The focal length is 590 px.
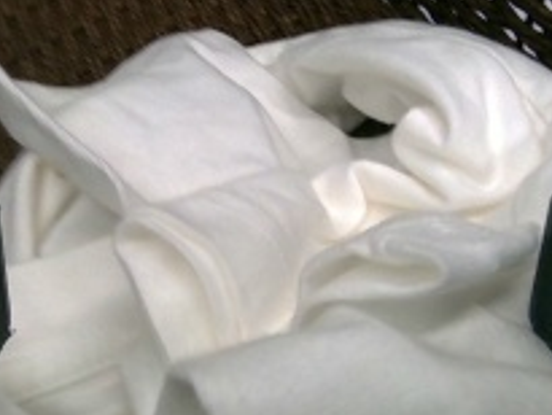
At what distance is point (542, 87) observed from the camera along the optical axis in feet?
0.58

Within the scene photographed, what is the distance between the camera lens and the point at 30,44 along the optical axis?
24.1 centimetres

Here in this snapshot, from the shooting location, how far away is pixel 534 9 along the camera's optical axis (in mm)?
194

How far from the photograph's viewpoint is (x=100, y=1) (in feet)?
0.82

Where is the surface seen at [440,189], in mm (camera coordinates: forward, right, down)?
(162, 43, -5)

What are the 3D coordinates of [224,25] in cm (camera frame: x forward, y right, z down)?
(24.2, -2.2, -7.6)

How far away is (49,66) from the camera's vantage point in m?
0.23

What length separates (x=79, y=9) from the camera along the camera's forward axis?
24.9cm

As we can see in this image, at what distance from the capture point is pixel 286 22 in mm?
242

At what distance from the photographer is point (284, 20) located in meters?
0.24

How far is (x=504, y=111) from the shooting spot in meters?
0.17
